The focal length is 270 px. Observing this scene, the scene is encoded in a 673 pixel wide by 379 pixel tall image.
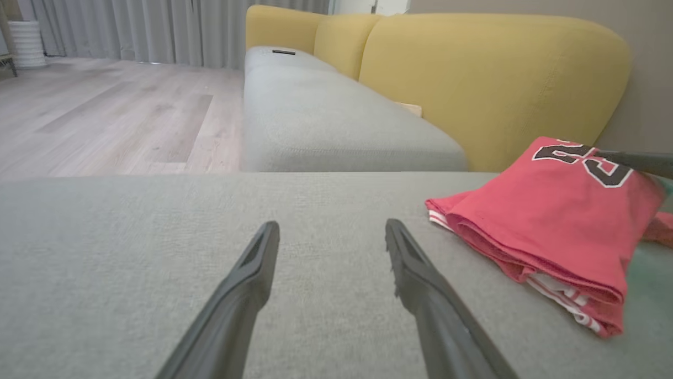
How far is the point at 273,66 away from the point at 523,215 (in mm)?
1331

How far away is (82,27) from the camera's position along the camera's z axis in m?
2.720

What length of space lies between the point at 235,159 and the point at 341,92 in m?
0.581

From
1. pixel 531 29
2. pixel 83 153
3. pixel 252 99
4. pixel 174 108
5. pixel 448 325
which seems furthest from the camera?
pixel 174 108

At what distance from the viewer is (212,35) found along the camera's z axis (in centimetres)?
312.4

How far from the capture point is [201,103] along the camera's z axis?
1894 mm

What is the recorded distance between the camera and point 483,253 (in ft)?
0.858

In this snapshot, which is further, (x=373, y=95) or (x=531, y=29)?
(x=373, y=95)

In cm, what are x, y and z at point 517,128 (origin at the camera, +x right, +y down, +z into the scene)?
(44.5, -15.0, 67.2)

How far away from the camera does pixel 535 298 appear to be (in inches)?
8.87

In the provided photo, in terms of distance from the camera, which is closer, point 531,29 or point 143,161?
point 531,29

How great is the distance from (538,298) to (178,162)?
124.5 centimetres

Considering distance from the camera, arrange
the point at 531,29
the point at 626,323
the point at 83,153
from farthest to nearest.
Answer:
the point at 83,153 → the point at 531,29 → the point at 626,323

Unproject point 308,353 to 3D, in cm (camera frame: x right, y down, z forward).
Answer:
(-1.7, 10.2, 16.0)

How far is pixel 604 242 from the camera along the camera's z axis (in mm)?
238

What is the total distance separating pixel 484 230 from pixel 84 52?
4.181 m

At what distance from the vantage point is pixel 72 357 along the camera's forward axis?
0.449 feet

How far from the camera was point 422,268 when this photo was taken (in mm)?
77

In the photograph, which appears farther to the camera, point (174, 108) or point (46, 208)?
point (174, 108)

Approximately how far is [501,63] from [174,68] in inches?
126.58

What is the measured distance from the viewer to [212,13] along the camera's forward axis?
3.018 metres

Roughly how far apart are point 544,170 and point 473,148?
52.1 centimetres

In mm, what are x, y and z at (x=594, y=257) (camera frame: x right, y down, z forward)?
(219, 57, 221)
